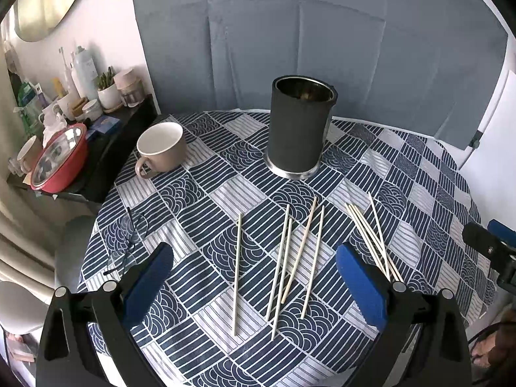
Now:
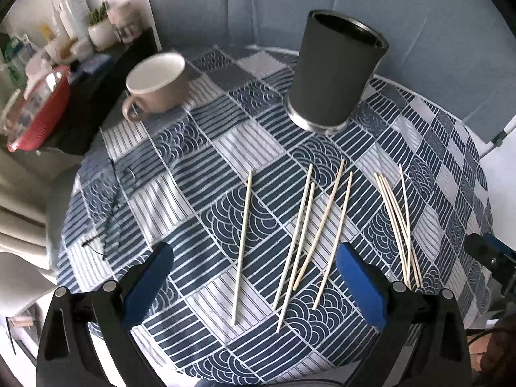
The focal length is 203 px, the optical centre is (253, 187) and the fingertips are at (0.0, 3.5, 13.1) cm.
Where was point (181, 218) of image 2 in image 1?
[187, 253]
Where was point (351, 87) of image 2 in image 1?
[314, 138]
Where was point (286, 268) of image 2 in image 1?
[274, 286]
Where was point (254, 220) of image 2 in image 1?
[245, 251]
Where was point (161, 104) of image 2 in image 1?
[166, 164]
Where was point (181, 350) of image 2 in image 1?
[189, 361]
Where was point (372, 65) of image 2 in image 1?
[326, 116]
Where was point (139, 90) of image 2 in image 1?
[148, 153]
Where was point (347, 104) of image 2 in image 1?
[314, 152]
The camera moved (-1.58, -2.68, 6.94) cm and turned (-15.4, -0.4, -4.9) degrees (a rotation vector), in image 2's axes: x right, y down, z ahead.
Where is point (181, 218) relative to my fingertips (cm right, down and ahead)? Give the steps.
Same point in image 1: (187, 253)
Lens distortion: too large to triangulate
Depth ≈ 23.8 cm
Right of the camera ≈ -8.9 cm
Down from the camera ≈ 3.8 cm
Offset = (right, down, depth) − fingertips = (-8.9, 3.8, 23.8) − (0.0, 3.5, 13.1) = (-8.9, 0.3, 10.7) cm
Would the fingertips close on that exact spot? no
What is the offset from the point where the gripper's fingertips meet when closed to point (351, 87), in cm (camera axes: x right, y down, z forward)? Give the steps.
Same point in image 1: (314, 138)
Lens distortion: too large to triangulate
Depth ≈ 21.1 cm
Right of the camera ≈ 12.4 cm
Down from the camera ≈ -12.6 cm
Offset = (right, down, depth) − fingertips = (12.4, -12.6, 21.1) − (0.0, 3.5, 13.1) = (12.4, -16.1, 8.0) cm
Would the fingertips close on that exact spot? no
